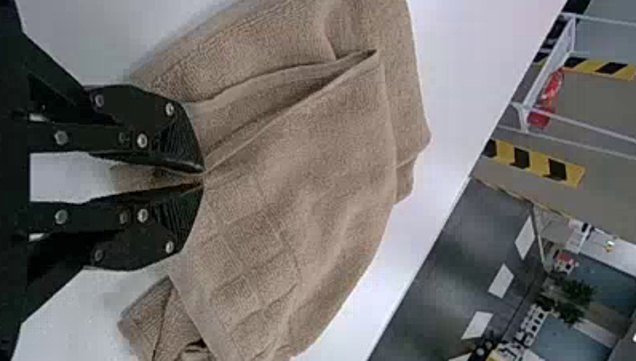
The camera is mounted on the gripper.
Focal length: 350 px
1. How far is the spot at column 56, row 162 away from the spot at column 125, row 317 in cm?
approximately 11.9 cm
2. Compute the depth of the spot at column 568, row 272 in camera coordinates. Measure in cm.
approximately 1189.4 cm
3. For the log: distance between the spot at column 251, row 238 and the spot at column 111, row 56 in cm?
approximately 13.9 cm
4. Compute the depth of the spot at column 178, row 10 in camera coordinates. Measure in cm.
approximately 20.8 cm
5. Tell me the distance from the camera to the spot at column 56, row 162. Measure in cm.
approximately 18.5 cm
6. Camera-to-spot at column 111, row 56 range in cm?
approximately 19.2 cm
